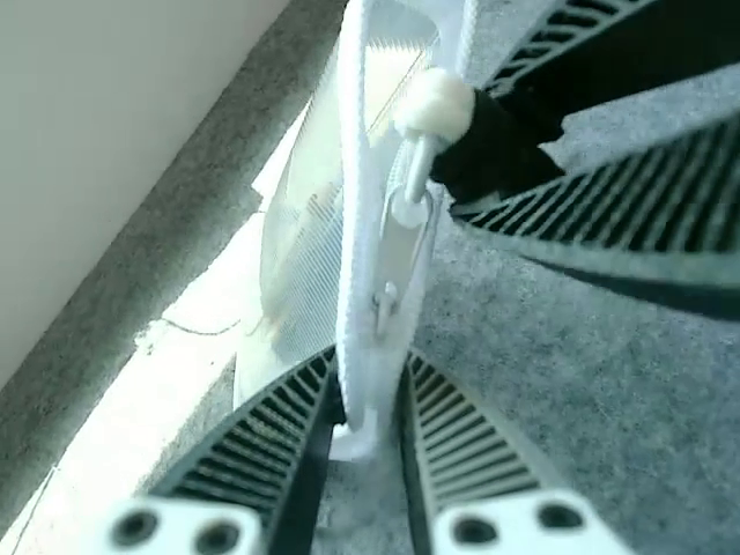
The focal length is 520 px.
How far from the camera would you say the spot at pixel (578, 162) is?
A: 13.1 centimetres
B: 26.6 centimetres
B

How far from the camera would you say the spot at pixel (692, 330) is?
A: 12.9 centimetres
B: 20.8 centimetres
B

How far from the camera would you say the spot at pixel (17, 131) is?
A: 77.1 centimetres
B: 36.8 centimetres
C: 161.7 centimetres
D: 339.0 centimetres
B

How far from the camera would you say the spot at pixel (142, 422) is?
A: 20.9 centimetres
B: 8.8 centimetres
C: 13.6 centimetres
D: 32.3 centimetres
D

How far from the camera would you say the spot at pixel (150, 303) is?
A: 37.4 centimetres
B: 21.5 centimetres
A

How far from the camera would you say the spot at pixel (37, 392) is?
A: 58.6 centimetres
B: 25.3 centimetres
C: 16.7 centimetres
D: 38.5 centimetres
D

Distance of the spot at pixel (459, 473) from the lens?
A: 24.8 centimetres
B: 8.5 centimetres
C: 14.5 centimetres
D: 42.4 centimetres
B

